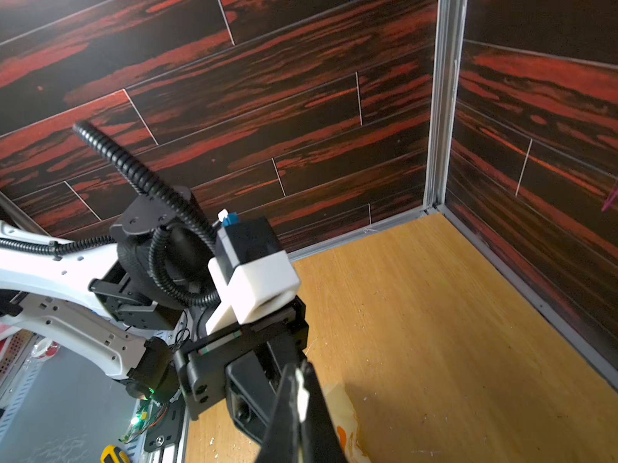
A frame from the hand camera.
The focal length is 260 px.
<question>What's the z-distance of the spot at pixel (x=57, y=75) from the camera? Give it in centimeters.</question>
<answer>45 centimeters</answer>
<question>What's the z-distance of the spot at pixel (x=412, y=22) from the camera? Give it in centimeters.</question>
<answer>53 centimeters</answer>
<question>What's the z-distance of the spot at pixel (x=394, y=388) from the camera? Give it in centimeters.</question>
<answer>48 centimeters</answer>
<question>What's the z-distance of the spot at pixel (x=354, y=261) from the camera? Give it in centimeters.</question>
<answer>69 centimeters</answer>
